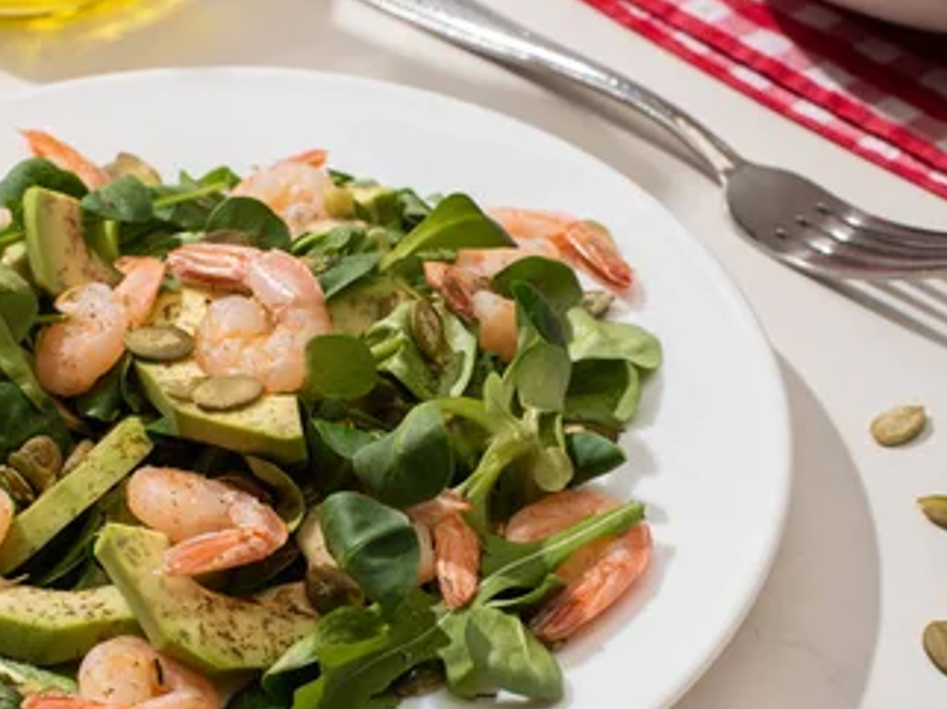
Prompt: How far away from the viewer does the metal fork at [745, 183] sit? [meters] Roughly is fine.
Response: 0.84 meters

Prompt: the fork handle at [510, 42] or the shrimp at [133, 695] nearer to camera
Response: the shrimp

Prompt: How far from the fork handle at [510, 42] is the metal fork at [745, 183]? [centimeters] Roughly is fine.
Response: 9 centimeters

